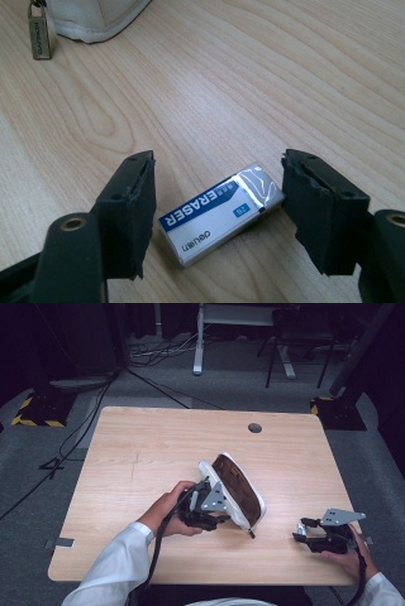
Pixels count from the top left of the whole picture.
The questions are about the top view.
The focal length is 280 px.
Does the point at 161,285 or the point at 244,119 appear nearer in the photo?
the point at 161,285

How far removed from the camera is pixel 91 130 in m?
0.12

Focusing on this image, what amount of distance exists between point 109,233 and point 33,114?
0.10 m

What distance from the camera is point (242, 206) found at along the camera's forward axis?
0.10m

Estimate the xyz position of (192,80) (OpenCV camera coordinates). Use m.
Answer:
(-0.005, -0.037, 0.142)

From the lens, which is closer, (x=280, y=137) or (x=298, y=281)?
(x=298, y=281)

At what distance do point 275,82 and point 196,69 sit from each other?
0.137 feet

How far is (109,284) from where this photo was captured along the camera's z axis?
0.09 meters

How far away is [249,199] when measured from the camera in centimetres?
9.6

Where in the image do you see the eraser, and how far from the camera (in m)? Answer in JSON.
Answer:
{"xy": [221, 211], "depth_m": 0.094}

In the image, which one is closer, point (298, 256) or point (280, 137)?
point (298, 256)

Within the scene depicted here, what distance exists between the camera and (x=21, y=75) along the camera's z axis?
0.14 metres

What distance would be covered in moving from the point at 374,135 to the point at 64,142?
14.0 centimetres

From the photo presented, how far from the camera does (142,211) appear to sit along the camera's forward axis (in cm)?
7.2

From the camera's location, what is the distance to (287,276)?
95 millimetres

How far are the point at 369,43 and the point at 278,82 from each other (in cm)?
6.6

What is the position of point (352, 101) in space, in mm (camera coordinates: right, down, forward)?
(74, -25, 136)

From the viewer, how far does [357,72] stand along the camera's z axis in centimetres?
14.7
